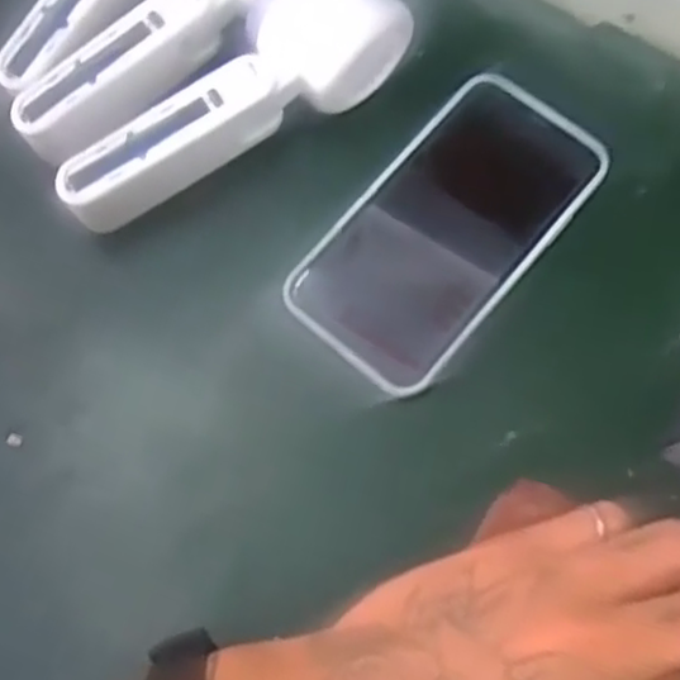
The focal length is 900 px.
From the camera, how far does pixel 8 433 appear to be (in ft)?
1.20

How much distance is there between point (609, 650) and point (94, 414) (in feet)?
0.70

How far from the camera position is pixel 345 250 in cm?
38.8

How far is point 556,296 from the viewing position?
390 mm

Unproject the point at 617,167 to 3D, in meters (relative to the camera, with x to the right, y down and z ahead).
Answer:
(0.121, -0.076, 0.404)

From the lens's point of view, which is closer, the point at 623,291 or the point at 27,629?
the point at 27,629

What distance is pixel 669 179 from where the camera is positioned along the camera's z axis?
40.7 cm

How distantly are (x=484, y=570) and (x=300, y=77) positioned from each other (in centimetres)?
20.9

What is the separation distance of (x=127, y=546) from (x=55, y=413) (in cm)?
6.3

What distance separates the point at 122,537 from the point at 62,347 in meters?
0.09

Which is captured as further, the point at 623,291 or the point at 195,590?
the point at 623,291

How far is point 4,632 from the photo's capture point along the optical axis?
0.35m

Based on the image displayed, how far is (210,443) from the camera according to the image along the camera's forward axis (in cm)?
37.0

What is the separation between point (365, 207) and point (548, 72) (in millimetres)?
105

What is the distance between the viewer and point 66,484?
0.36 m

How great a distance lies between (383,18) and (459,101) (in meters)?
0.06

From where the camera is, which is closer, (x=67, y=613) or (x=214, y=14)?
(x=67, y=613)

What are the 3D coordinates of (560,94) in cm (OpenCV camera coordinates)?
(9.8, -11.0, 40.6)

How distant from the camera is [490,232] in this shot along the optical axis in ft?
1.28

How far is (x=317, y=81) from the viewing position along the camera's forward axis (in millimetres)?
376

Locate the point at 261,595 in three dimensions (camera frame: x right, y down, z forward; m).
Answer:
(-0.031, 0.100, 0.362)
